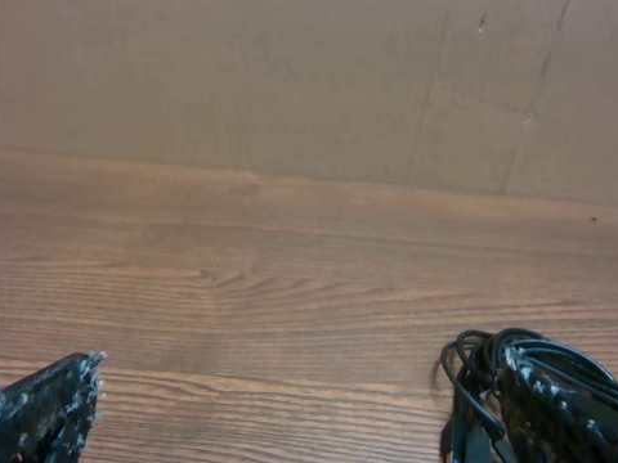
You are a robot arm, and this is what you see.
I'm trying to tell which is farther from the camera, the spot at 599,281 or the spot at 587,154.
The spot at 587,154.
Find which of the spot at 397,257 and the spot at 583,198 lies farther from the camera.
The spot at 583,198.
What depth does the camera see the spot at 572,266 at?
468 mm.
